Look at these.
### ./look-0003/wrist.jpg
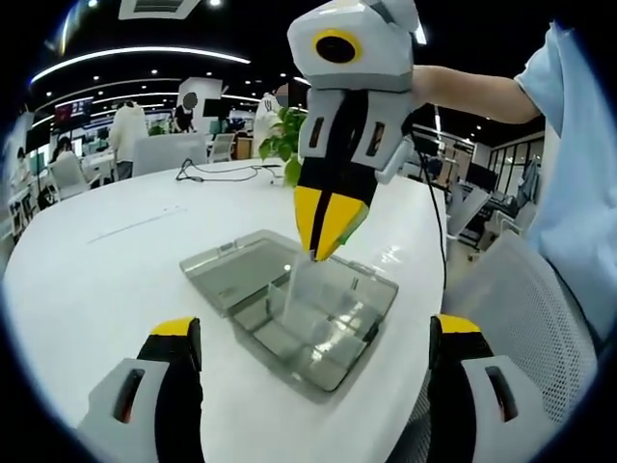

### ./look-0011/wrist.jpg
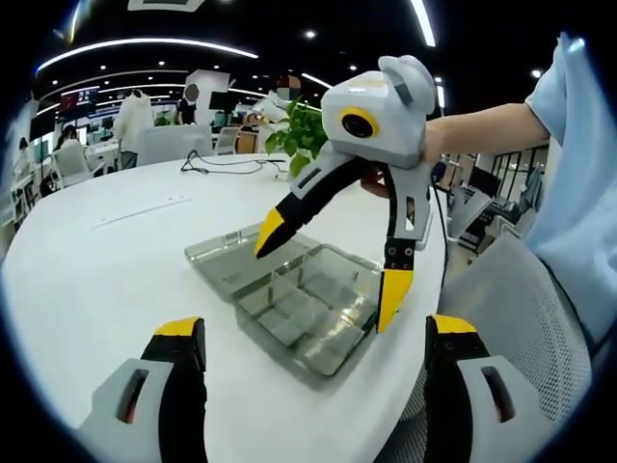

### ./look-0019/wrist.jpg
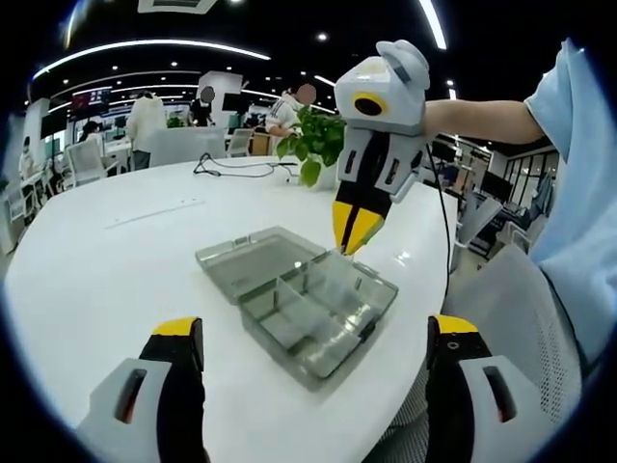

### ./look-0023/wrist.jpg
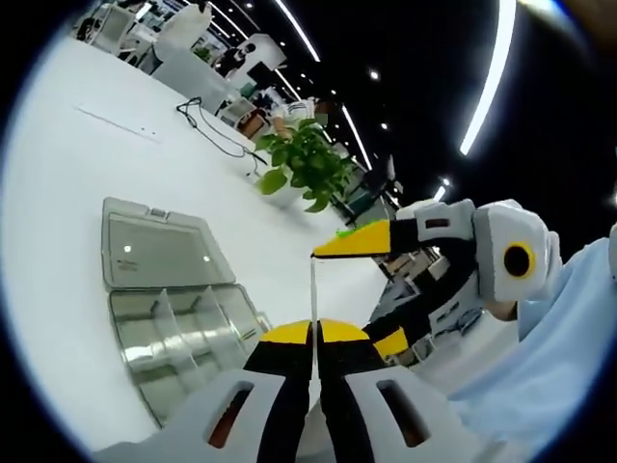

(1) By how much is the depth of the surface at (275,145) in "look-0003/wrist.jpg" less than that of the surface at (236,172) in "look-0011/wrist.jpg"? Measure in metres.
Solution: 0.11 meters
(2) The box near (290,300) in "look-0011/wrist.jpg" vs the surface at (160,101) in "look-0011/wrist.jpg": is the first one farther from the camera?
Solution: nope
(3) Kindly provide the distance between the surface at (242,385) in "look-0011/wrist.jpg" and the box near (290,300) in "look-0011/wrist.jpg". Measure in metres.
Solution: approx. 0.11 meters
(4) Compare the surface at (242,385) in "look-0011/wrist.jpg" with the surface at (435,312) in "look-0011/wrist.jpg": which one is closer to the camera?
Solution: the surface at (242,385) in "look-0011/wrist.jpg"
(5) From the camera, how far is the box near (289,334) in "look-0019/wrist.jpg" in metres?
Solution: approx. 0.21 meters
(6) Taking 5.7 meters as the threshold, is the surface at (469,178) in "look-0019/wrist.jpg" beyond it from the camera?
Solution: nope
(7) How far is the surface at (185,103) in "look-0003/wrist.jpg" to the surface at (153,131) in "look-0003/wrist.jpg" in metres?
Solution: approx. 1.10 meters
